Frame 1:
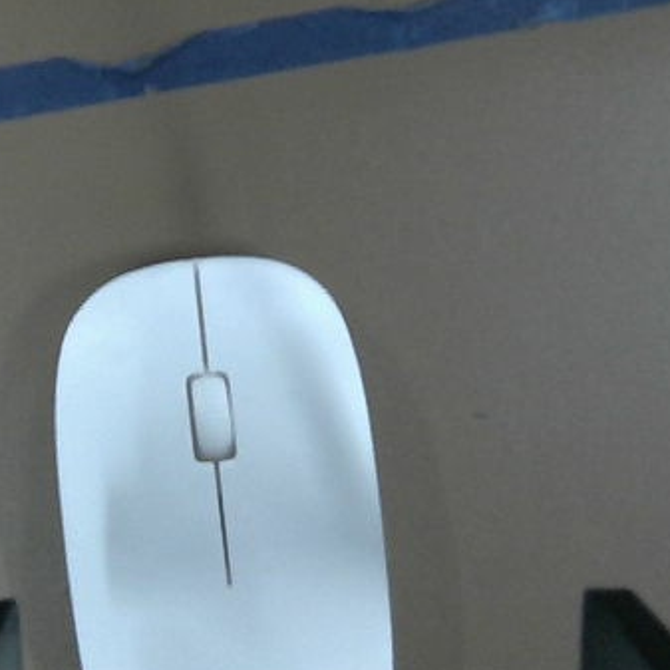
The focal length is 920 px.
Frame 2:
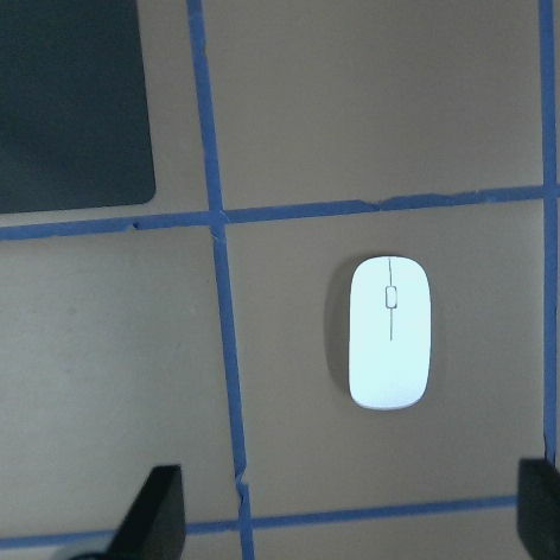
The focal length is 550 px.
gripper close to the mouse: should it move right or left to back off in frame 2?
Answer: left
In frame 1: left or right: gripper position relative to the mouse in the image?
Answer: right
